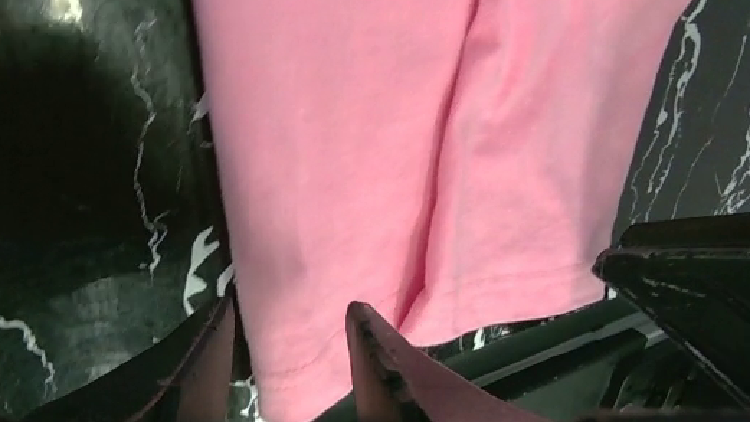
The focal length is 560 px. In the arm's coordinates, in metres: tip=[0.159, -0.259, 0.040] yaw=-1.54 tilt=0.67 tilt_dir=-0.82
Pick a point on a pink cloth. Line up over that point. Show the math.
Pink cloth: at (431, 64)
Spot straight below the gripper: (247, 278)
Gap right in the image ≈ 0.064 m
Gap up in the image ≈ 0.058 m
Image right, in the arm's axes = (cos(yaw), sin(yaw)) = (cos(-1.54), sin(-1.54)) = (0.031, -1.000)
Image up, in the arm's axes = (-sin(yaw), cos(yaw)) = (1.000, 0.031)
Move = gap right × image right + gap up × image up = 0.064 × (0.031, -1.000) + 0.058 × (1.000, 0.031) = (0.060, -0.062) m
Goal = tip + move = (0.159, -0.259) + (0.060, -0.062) = (0.219, -0.321) m
Length of the move = √(0.060² + (-0.062)²) = 0.086 m
Lined up before moving (within 0.02 m)? 0.086 ≥ 0.02, so no
